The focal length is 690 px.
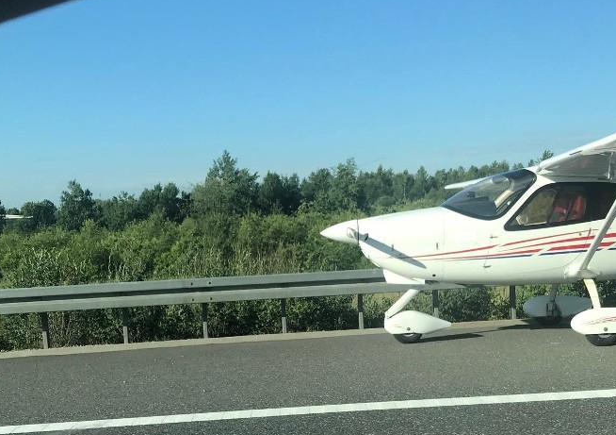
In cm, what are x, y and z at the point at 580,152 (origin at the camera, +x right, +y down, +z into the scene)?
(276, -66, 697)

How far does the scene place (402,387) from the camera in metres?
5.62

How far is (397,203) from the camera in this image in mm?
11090

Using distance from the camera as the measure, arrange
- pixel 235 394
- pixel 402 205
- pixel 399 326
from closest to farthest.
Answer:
pixel 235 394 → pixel 399 326 → pixel 402 205

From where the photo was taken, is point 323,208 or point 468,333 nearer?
point 468,333

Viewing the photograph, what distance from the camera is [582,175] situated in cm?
767

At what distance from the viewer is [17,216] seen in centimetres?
1661

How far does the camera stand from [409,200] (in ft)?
36.0

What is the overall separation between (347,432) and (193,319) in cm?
479

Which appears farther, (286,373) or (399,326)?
(399,326)

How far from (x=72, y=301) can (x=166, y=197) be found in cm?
757

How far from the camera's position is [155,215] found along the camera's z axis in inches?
565

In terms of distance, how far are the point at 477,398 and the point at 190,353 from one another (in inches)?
131

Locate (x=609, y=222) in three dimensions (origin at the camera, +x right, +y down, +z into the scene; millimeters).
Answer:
(3212, 51, 7334)

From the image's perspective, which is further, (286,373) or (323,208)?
(323,208)

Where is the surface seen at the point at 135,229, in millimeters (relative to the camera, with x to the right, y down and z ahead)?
(-3369, 238, 13622)

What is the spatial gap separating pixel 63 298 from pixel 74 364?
58.7 inches

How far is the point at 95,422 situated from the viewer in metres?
5.00

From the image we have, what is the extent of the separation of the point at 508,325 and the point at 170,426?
16.6ft

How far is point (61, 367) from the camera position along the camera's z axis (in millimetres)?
6934

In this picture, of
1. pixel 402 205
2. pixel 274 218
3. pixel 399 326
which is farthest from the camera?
pixel 274 218

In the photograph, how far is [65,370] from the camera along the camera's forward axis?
6.79 m

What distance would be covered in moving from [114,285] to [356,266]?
13.3ft
